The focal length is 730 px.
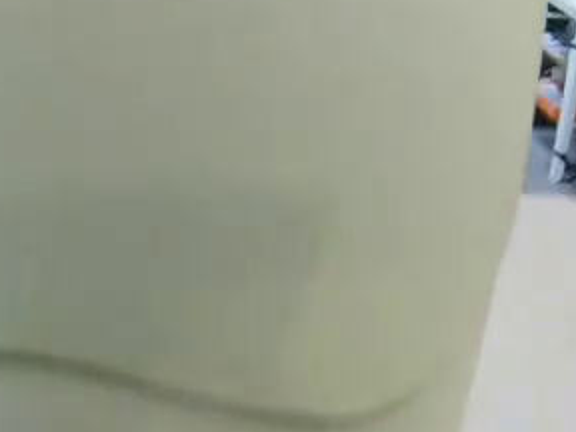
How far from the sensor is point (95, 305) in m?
0.07

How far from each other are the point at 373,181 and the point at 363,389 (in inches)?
0.93

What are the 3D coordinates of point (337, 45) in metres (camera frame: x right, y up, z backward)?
(0.004, 0.014, -0.060)

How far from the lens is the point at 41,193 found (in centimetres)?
6.2

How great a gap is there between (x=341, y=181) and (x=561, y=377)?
48.6cm

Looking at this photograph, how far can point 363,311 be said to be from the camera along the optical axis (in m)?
0.07

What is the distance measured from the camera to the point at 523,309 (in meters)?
0.57

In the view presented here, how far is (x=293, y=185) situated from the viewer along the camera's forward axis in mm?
63

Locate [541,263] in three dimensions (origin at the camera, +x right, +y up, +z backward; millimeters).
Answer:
(228, -41, -627)

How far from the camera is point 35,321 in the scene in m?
0.07

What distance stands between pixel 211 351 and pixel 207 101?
0.081 feet

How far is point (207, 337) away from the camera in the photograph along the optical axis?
68mm

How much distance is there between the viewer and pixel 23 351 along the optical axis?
0.07 metres

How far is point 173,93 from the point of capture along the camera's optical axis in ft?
0.19

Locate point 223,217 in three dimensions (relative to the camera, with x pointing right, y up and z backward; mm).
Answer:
(-6, 0, -63)

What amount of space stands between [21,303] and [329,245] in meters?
0.03
